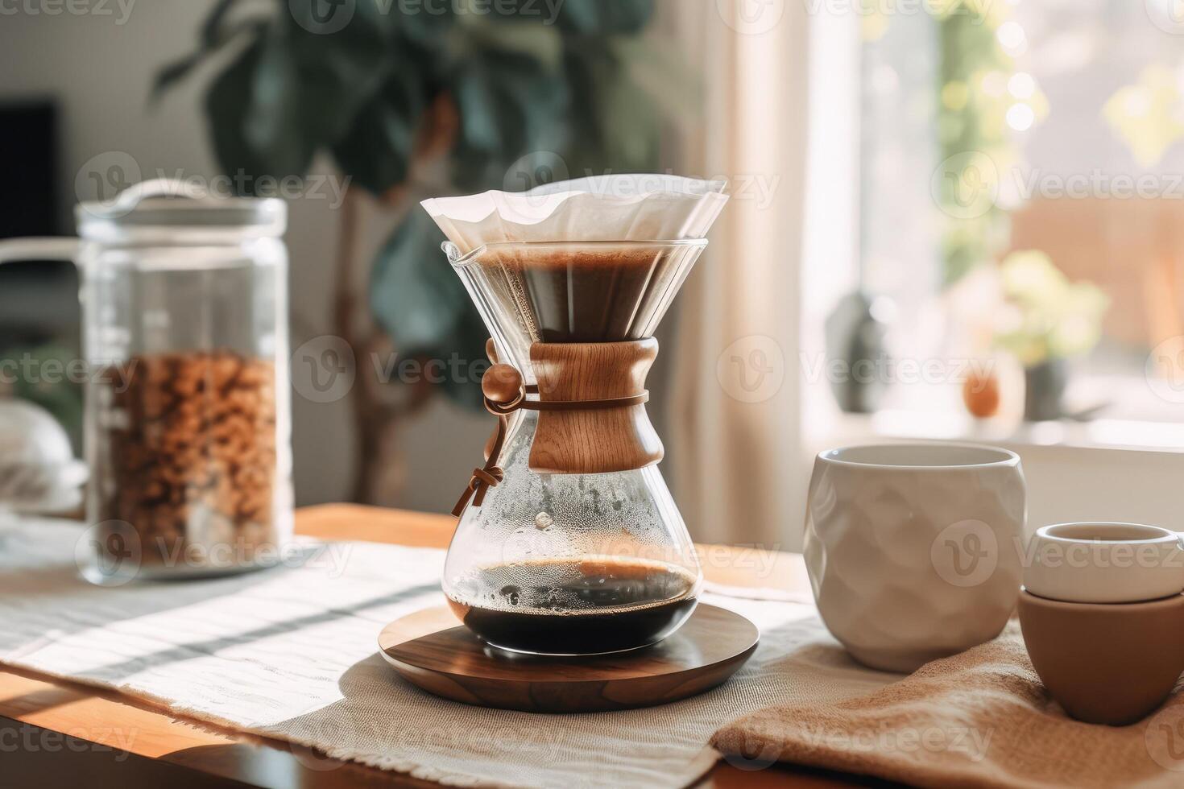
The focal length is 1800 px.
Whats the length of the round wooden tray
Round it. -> 17 cm
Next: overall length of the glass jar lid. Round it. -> 14 cm
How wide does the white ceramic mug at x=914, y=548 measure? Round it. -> 12 cm
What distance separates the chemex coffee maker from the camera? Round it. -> 88 cm
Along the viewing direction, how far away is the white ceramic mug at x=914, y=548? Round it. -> 88 cm
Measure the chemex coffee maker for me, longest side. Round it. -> 23 cm
